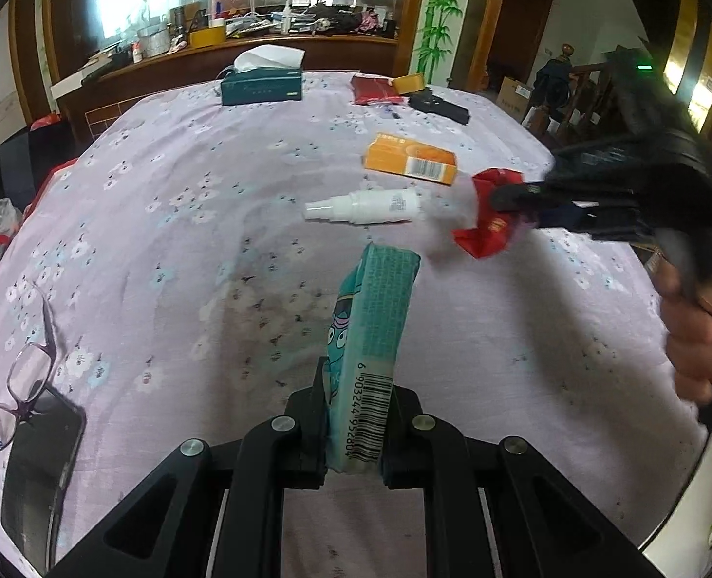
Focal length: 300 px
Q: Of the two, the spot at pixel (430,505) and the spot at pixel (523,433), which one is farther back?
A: The spot at pixel (523,433)
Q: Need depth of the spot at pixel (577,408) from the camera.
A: 6.8 inches
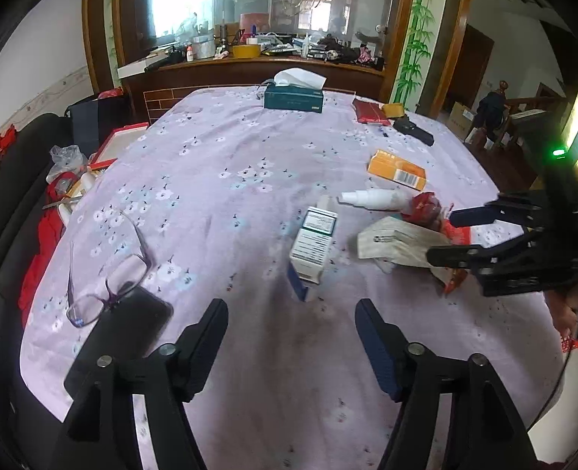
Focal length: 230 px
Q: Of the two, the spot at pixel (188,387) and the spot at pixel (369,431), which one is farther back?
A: The spot at pixel (369,431)
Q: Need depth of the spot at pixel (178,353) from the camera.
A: 2.8 inches
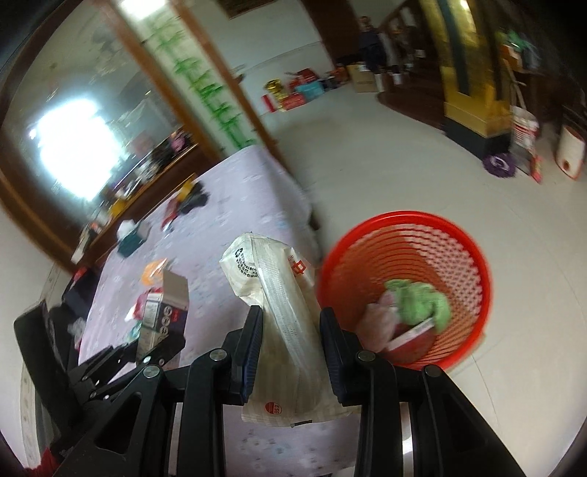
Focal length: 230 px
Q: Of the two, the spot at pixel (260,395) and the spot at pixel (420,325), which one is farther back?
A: The spot at pixel (420,325)
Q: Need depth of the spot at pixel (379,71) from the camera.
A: 77.1 inches
